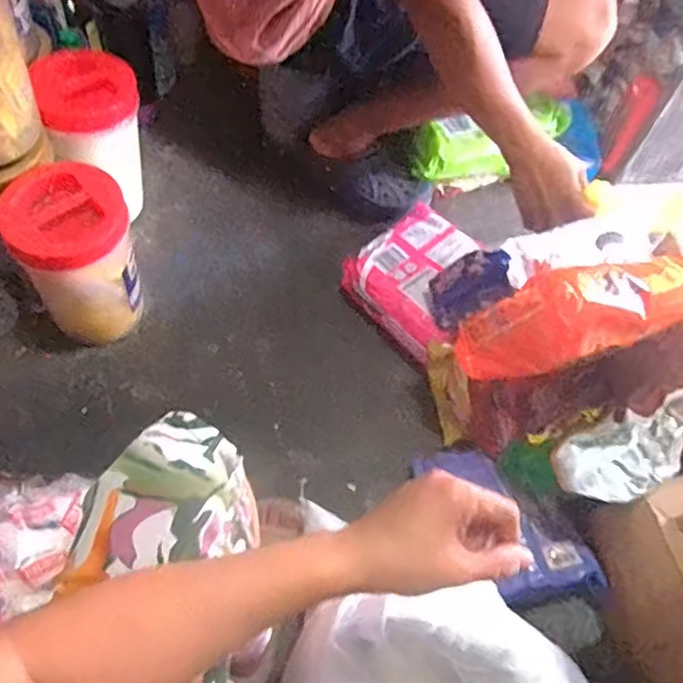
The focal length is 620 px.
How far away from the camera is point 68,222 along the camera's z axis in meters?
0.786

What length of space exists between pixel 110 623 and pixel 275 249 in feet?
2.851

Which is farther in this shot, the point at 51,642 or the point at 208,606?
the point at 208,606

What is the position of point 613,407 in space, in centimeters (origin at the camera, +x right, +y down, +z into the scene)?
(34.3, 8.9, 84.8)

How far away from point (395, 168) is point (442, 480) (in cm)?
85.0

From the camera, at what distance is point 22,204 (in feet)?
2.566

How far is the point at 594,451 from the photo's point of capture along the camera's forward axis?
28.28 inches

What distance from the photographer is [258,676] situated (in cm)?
71.7

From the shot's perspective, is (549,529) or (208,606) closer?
(208,606)

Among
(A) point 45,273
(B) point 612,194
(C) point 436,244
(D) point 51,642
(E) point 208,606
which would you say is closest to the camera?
(D) point 51,642

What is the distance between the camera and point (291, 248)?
1.124 metres

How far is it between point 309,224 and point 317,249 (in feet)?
0.194

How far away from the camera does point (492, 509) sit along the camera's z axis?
1.250ft

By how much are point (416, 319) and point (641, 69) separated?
23.27 inches

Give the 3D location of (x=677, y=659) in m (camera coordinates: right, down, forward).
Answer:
(0.375, 0.363, 0.731)

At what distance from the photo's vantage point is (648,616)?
2.487 feet

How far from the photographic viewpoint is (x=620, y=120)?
116.3 centimetres

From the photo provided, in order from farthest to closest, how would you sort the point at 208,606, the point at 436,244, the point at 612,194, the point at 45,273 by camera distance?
the point at 436,244
the point at 612,194
the point at 45,273
the point at 208,606

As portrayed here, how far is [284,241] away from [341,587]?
848mm

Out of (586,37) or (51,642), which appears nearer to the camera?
(51,642)

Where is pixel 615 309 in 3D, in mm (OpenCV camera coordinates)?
(271, -29, 676)

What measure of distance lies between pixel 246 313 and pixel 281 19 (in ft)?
1.413

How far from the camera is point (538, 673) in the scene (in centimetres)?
55.5
